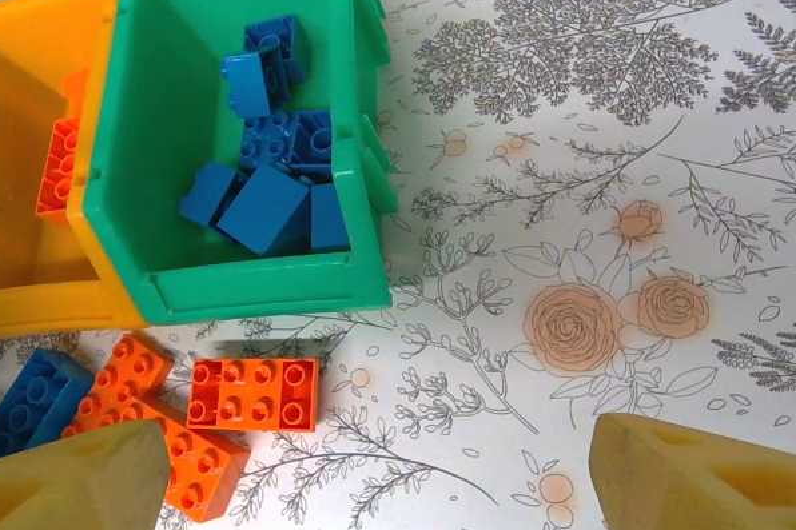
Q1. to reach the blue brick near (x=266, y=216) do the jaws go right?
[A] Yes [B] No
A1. [B] No

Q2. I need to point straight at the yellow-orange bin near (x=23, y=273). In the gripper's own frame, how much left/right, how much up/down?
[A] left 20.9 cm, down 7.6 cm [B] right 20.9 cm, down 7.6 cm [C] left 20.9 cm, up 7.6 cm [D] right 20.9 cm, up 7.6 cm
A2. [A] left 20.9 cm, down 7.6 cm

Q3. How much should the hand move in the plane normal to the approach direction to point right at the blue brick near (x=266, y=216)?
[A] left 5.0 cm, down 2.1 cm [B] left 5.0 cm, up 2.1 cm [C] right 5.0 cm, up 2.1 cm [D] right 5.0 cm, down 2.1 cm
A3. [A] left 5.0 cm, down 2.1 cm

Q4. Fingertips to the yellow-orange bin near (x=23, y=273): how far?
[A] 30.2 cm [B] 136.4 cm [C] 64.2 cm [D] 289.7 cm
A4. [A] 30.2 cm

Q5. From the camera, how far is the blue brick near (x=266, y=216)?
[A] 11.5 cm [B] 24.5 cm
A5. [B] 24.5 cm

